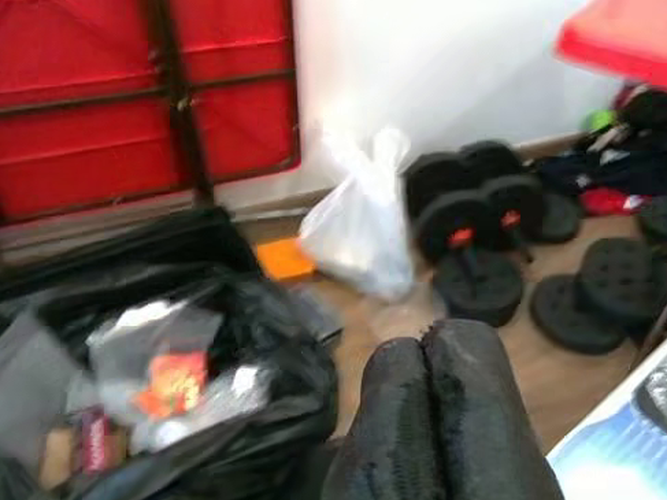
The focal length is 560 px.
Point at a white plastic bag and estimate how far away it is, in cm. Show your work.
Location: (354, 233)
Endpoints: (354, 141), (357, 289)
Span in the image = sqrt((357 - 354)**2 + (289 - 141)**2) = 148 px
Actual span ~ 31.2 cm
Distance = focal length * actual span / span in the image = 560 * 31.2 / 148 = 118.1 cm
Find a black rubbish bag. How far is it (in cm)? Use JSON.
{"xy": [217, 492], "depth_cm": 68.2}
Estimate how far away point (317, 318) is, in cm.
110.1
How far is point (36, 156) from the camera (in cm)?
96.6
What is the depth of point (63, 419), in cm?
78.1
